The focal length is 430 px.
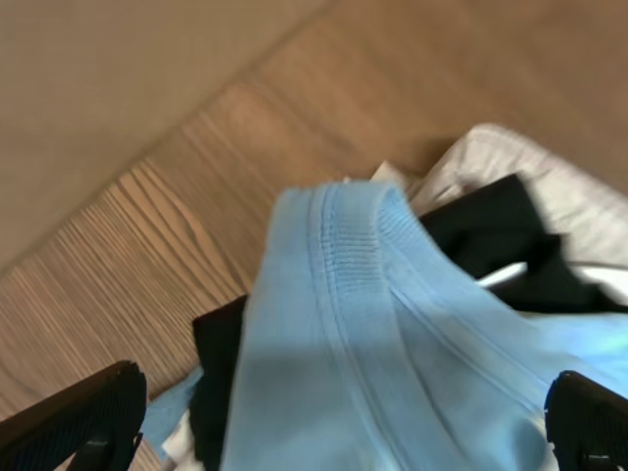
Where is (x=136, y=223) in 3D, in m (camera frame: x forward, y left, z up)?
(0.330, 0.132, 0.009)

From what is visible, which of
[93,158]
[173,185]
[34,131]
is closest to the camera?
[34,131]

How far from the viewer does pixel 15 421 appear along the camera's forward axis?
6.8cm

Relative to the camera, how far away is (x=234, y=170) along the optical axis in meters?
0.329

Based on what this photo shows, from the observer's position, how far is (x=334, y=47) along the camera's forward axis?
0.338m

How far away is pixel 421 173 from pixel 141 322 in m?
0.230

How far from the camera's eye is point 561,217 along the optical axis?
0.761ft

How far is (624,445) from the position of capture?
0.066 m

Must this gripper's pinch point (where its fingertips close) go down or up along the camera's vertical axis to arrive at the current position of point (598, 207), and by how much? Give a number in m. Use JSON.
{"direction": "up", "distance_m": 0.050}

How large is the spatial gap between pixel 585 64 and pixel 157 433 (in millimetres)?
404

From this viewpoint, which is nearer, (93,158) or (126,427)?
(126,427)

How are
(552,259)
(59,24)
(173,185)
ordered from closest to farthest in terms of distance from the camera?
(552,259) < (59,24) < (173,185)

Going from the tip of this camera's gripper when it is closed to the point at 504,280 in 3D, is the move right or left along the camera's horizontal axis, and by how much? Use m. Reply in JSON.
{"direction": "right", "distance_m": 0.073}

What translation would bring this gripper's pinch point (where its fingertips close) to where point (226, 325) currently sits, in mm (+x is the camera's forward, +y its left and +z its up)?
(107, 47, -8)

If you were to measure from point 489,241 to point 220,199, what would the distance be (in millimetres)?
210

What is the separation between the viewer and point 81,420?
77mm

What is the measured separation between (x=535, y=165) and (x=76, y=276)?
0.326 meters

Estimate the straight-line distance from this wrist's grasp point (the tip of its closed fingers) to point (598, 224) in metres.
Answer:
0.208

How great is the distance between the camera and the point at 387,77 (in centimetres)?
32.8

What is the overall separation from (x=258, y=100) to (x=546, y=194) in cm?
22.1

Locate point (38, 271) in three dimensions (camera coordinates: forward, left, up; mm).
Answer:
(332, 204, -27)

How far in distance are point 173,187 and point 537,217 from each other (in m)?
0.257

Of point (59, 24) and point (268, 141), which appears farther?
point (268, 141)

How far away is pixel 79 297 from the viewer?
0.324 meters

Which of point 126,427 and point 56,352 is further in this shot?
point 56,352

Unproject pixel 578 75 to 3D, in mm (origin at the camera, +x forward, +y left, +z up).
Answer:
(310, -205, 124)

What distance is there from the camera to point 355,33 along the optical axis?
1.111 ft
